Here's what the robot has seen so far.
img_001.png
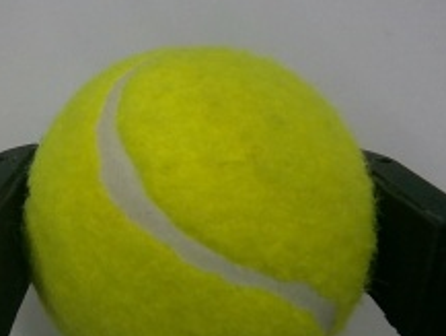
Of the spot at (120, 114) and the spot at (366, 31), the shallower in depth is the spot at (120, 114).
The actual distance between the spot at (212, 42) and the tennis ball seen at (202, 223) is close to 107 mm.
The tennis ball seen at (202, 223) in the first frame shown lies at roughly 54 mm from the camera.
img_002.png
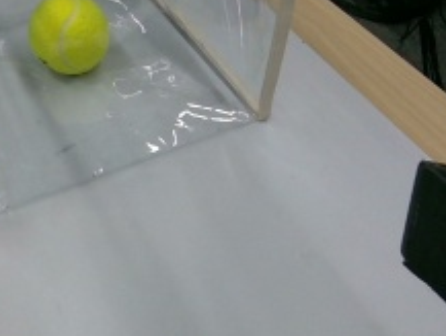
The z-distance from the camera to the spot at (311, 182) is 345 mm.
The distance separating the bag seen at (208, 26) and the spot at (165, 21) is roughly 44 mm.
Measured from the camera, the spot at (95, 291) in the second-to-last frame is 56 mm away.
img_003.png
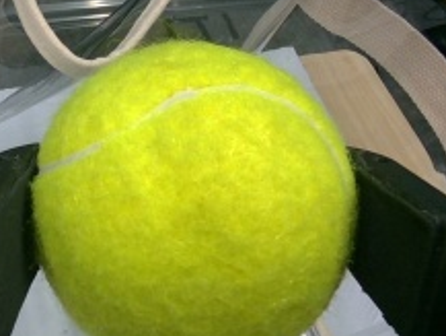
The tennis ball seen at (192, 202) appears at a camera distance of 72 mm.
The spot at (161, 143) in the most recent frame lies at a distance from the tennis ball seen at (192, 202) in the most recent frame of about 11 mm.
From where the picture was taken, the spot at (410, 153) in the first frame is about 141 mm away.
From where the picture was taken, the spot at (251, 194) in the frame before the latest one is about 331 mm away.
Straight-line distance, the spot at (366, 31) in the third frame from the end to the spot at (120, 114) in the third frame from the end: 122 mm.
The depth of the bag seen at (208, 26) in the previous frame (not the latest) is 426 mm.
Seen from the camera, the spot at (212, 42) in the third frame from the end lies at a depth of 149 mm.
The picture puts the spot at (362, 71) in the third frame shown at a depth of 477 mm.
